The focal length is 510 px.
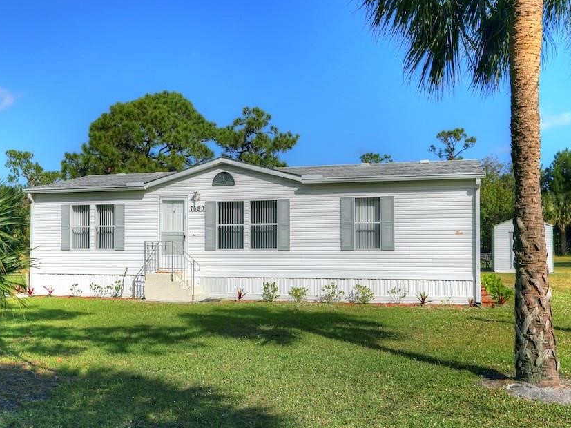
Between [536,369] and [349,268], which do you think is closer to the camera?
[536,369]

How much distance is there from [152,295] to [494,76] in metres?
10.8

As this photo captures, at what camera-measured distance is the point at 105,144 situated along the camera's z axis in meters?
31.9

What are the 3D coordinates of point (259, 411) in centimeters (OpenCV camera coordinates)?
(-26, 193, 489)

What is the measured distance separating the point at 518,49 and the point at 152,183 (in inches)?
460

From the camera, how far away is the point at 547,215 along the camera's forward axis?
4169cm

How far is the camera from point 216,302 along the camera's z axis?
557 inches

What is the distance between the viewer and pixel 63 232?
16.4 m

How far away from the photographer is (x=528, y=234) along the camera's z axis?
5730 millimetres

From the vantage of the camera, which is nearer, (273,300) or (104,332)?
(104,332)

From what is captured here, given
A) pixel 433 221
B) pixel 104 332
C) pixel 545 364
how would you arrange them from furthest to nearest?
1. pixel 433 221
2. pixel 104 332
3. pixel 545 364

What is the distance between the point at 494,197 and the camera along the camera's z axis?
106 ft

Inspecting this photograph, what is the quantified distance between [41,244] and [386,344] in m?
12.8

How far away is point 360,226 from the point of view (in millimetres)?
14375

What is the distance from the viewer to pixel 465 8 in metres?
7.21

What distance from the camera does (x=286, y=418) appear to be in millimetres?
4703

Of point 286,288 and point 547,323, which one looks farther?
point 286,288

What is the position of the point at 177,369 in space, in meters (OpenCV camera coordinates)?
(-1.42, 2.04, 6.53)

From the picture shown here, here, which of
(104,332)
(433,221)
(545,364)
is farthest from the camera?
(433,221)

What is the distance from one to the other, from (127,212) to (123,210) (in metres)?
0.16

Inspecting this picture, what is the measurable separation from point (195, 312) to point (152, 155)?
75.5 feet

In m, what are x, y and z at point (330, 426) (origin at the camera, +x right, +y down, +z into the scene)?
(0.40, 1.90, 4.50)

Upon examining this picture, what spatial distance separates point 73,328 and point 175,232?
20.0 feet
